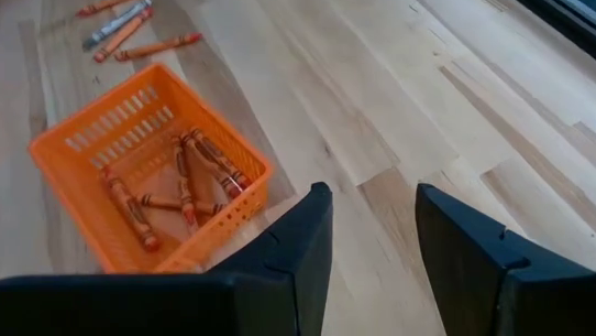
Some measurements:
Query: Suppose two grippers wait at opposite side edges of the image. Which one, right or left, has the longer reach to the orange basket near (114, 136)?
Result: right
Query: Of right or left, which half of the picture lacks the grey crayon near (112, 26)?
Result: right
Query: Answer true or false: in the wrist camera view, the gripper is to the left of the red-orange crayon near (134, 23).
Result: false
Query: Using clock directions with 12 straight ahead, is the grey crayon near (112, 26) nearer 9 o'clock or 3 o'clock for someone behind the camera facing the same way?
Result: 9 o'clock
